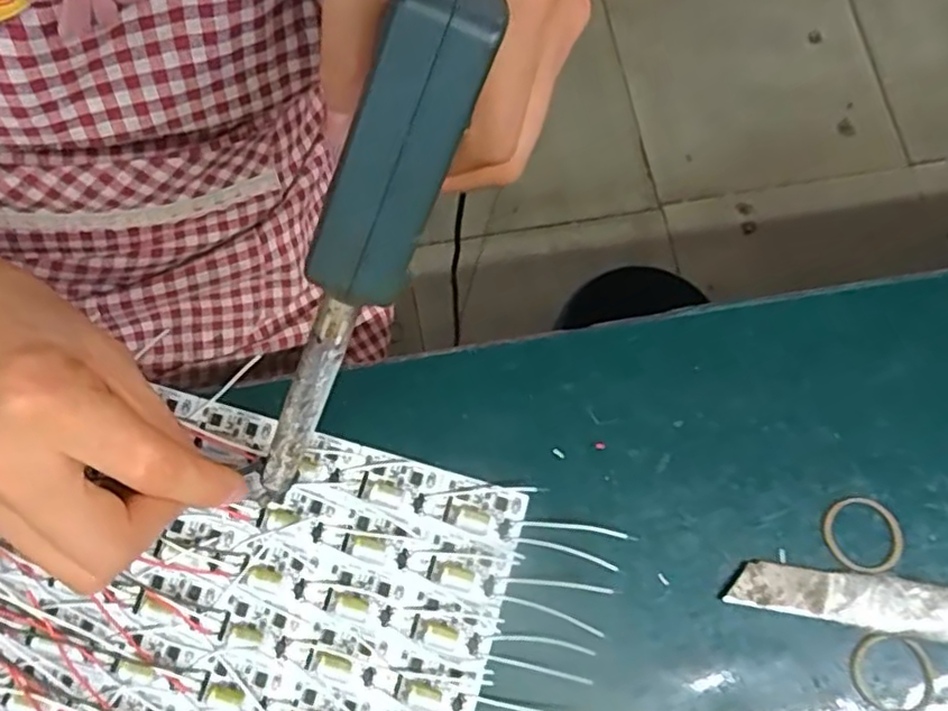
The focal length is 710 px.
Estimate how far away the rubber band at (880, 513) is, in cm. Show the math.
Edge pixels: (820, 534), (904, 534)
Physical size ~ 3.2 cm
Size in pixels = 904 - 820 = 84 px
Depth = focal length * physical size / size in pixels = 710 * 3.2 / 84 = 27.0 cm
